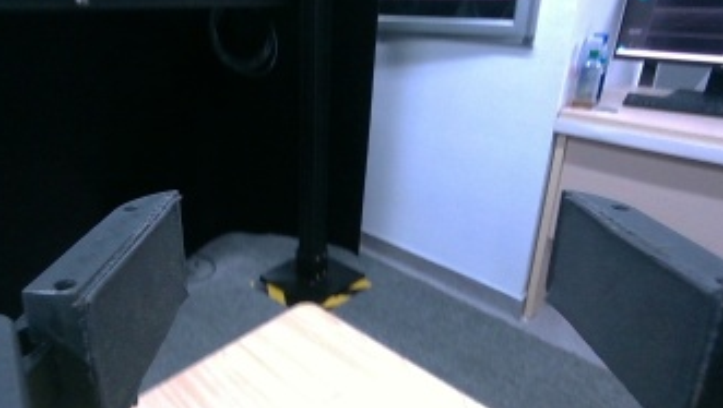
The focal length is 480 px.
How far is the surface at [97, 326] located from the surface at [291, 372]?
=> 0.582 m
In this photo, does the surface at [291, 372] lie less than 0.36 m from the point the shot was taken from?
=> no
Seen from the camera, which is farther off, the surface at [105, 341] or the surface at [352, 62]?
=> the surface at [352, 62]
